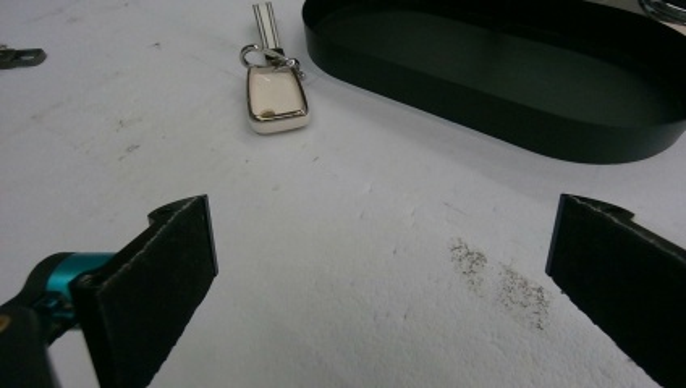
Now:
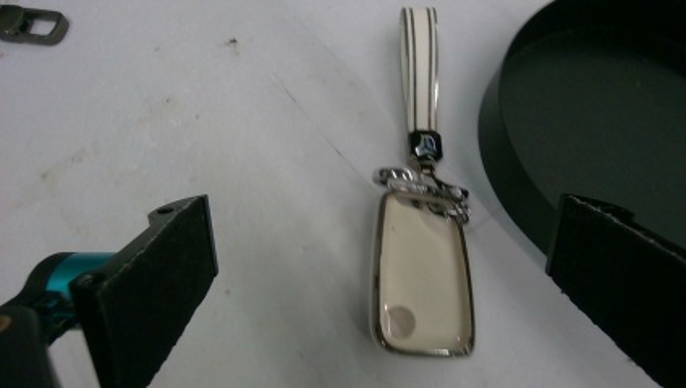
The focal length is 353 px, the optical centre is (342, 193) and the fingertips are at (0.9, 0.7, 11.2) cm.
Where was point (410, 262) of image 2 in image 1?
[268, 92]
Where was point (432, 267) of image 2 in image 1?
[281, 91]
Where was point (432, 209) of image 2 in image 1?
[279, 70]
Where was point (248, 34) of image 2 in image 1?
[166, 40]
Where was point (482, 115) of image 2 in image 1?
[308, 42]
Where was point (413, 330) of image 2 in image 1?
[273, 114]
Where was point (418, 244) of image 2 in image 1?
[272, 85]
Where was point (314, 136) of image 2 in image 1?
[210, 69]
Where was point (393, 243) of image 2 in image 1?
[258, 89]
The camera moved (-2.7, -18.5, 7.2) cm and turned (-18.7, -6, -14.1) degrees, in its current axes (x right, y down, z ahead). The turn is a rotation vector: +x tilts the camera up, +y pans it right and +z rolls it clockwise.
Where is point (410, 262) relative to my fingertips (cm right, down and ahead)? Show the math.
Same point in image 1: (268, 92)
Lens distortion: small
With the camera's turn undone = (268, 92) rotated by (18.7, 6, 14.1) degrees = (343, -61)
Parallax in y = -61 - 262 = -323 px
Pixels from centre = -61 - 193 = -254 px
Depth = (focal length * move down - pixels from centre * move ahead) / parallax = (353 * (-18.5) - (-254) * 7.2) / (-323) = (-6530.5 - (-1828.8)) / (-323) = -4701.7 / (-323) = 14.6 cm
Right of the camera = (x - centre x) * depth / focal length = (410 - 342) * 14.6 / 353 = 2.8 cm
Down from the camera = (y - centre y) * depth / focal length = (262 - 193) * 14.6 / 353 = 2.9 cm
Offset = (right, down, depth) - fingertips = (2.8, 2.9, 14.6) - (0.9, 0.7, 11.2) = (1.9, 2.2, 3.4) cm
Between the fingers? no
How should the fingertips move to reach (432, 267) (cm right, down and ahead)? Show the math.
Same point in image 1: (281, 91)
Lens distortion: small
With the camera's turn undone = (281, 91) rotated by (18.7, 6, 14.1) degrees = (358, -59)
Parallax in y = -59 - 267 = -326 px
Pixels from centre = -59 - 193 = -252 px
Depth = (focal length * move down - pixels from centre * move ahead) / parallax = (353 * (-18.5) - (-252) * 7.2) / (-326) = (-6530.5 - (-1814.4)) / (-326) = -4716.1 / (-326) = 14.5 cm
Right of the camera = (x - centre x) * depth / focal length = (432 - 342) * 14.5 / 353 = 3.7 cm
Down from the camera = (y - centre y) * depth / focal length = (267 - 193) * 14.5 / 353 = 3.0 cm
Offset = (right, down, depth) - fingertips = (3.7, 3.0, 14.5) - (0.9, 0.7, 11.2) = (2.8, 2.3, 3.3) cm
Between the fingers? no
